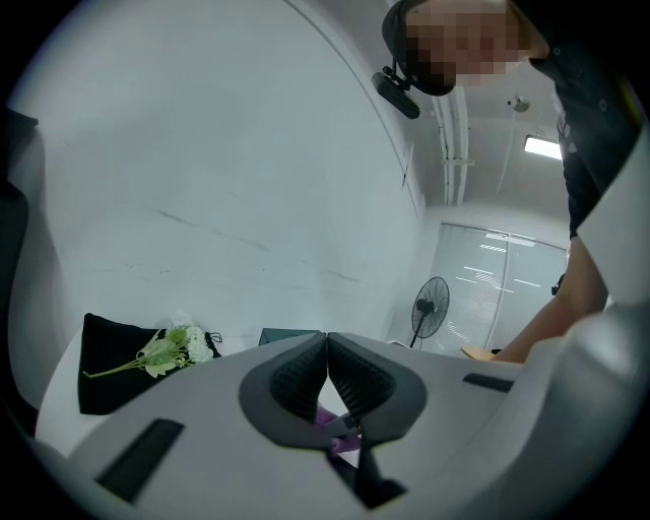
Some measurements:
Operator: What's the distance from my viewpoint to the spot at x=414, y=223 (centimeters)? Return JSON.
Robot: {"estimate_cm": 182.3}
Operator: What's the distance from my viewpoint to the spot at x=377, y=307 (centimeters)? Return JSON.
Robot: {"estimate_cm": 133.0}
Operator: What's the distance from my viewpoint to the spot at x=290, y=273 (centimeters)? Return JSON.
Robot: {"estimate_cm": 56.1}
Operator: What's the distance from my viewpoint to the spot at x=278, y=152 (centimeters)? Return JSON.
Robot: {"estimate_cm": 42.8}
Operator: What's the distance from my viewpoint to the spot at x=356, y=250 (centimeters)? Return JSON.
Robot: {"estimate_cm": 86.9}
Operator: What's the distance from my viewpoint to the spot at x=259, y=324 (centimeters)? Return JSON.
Robot: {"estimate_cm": 49.8}
Operator: From the spot at x=377, y=307, how far is the spot at x=278, y=152 (centimeters)? Return JSON.
Robot: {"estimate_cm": 135.2}
Operator: I'd like the distance from the camera to the spot at x=395, y=273. Report lengths in centimeters. Return JSON.
Robot: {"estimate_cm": 153.9}
